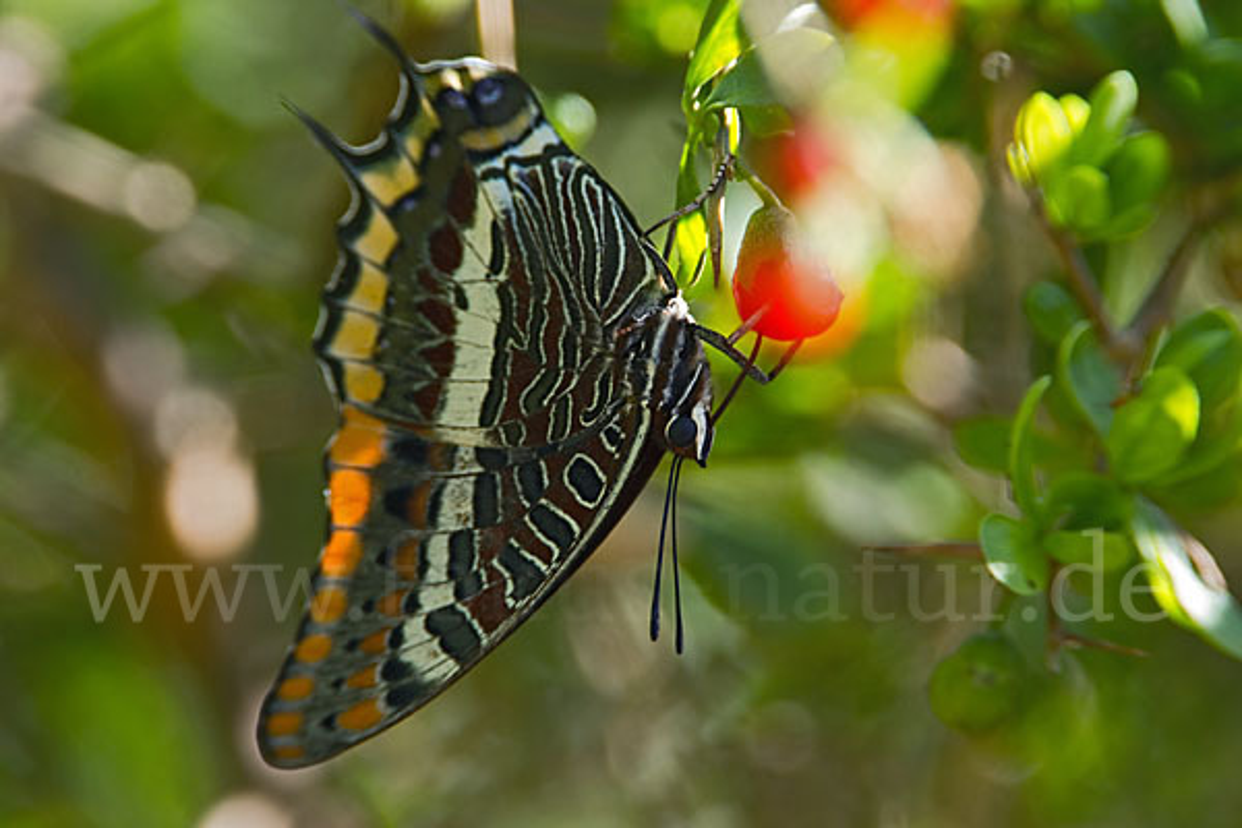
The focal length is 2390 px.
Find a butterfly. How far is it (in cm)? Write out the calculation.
Location: (470, 398)
Opposite edges: (396, 721), (533, 94)
Size in pixels = sqrt((533 - 396)**2 + (721 - 94)**2) = 642 px
True size ~ 4.5 cm
Depth = focal length * true size / size in pixels = 2390 * 4.5 / 642 = 16.8 cm
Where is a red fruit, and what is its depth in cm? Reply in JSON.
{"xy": [781, 280], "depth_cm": 14.8}
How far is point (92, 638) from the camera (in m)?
0.241
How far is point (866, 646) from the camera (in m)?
0.223
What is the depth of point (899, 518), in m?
0.209
